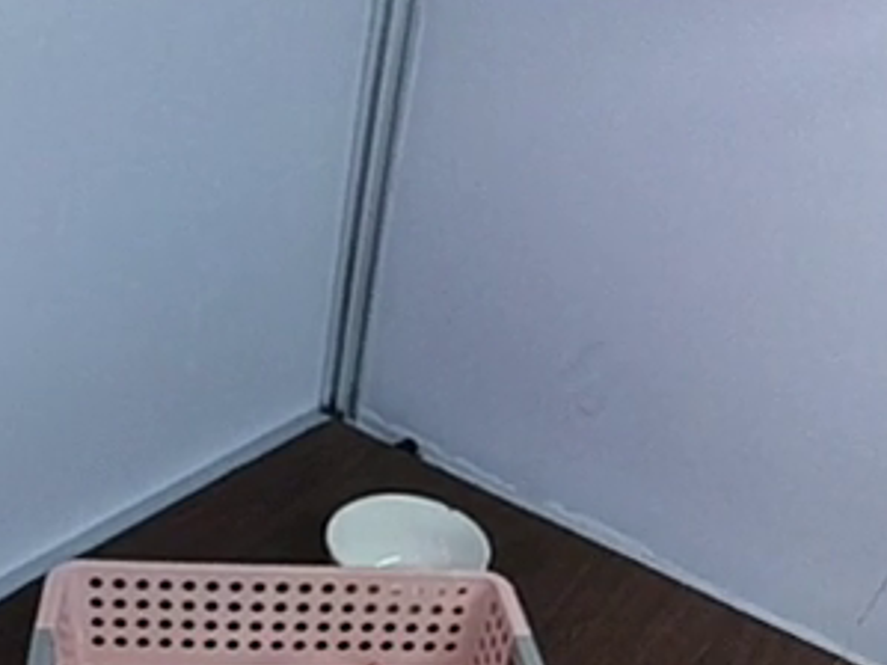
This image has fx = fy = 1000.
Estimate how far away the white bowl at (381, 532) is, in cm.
73.5
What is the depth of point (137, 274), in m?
0.725
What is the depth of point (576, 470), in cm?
92.6
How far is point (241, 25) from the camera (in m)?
0.704
